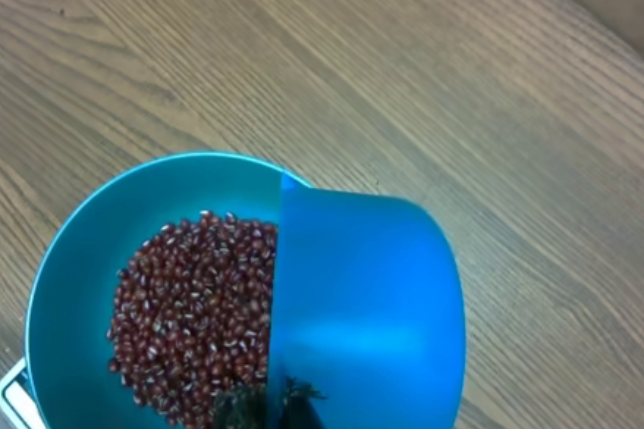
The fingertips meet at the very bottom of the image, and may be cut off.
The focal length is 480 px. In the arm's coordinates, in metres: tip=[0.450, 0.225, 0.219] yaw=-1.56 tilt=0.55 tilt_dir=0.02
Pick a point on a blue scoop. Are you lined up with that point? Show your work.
Blue scoop: at (367, 306)
Spot straight below the gripper: (283, 334)
Offset right in the image ≈ 0.017 m
Offset up in the image ≈ 0.021 m
Image right, in the arm's axes = (cos(yaw), sin(yaw)) = (cos(-1.56), sin(-1.56)) = (0.011, -1.000)
Image up, in the arm's axes = (-sin(yaw), cos(yaw)) = (1.000, 0.011)
Move = offset right × image right + offset up × image up = 0.017 × (0.011, -1.000) + 0.021 × (1.000, 0.011) = (0.021, -0.017) m
Goal = tip + move = (0.450, 0.225) + (0.021, -0.017) = (0.471, 0.208) m
Length of the move = √(0.021² + (-0.017)²) = 0.027 m
Lined up (within 0.02 m)? 0.027 ≥ 0.02, so no
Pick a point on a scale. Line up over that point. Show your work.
Scale: at (12, 394)
Spot straight below the gripper: (283, 334)
Offset right in the image ≈ -0.172 m
Offset up in the image ≈ -0.039 m
Image right, in the arm's axes = (cos(yaw), sin(yaw)) = (cos(-1.56), sin(-1.56)) = (0.011, -1.000)
Image up, in the arm's axes = (-sin(yaw), cos(yaw)) = (1.000, 0.011)
Move = offset right × image right + offset up × image up = -0.172 × (0.011, -1.000) + (-0.039) × (1.000, 0.011) = (-0.041, 0.172) m
Goal = tip + move = (0.450, 0.225) + (-0.041, 0.172) = (0.409, 0.397) m
Length of the move = √((-0.041)² + 0.172²) = 0.177 m
Lined up before moving (within 0.02 m)? 0.177 ≥ 0.02, so no
